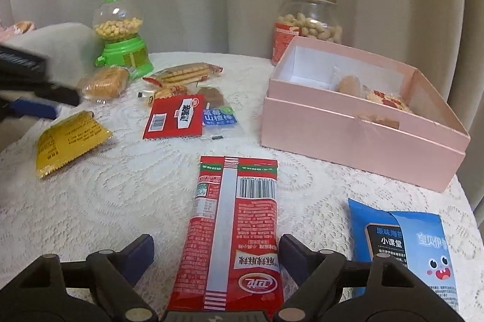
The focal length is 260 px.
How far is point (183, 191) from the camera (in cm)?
20.6
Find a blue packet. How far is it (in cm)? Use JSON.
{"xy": [397, 248], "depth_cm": 13.4}
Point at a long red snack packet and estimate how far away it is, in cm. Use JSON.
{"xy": [229, 228], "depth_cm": 16.3}
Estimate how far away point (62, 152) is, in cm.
22.5
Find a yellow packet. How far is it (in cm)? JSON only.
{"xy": [73, 137], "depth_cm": 23.7}
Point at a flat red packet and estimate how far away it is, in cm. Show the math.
Position in the image: (174, 116)
Edges: (148, 118), (203, 114)
Size in the image = √((203 − 148)² + (118 − 114)²) = 55 px
Real size ≈ 6.1 cm
Distance = focal length × real size / size in the image = 260 × 6.1 / 55 = 28.8 cm
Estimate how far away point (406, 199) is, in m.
0.187
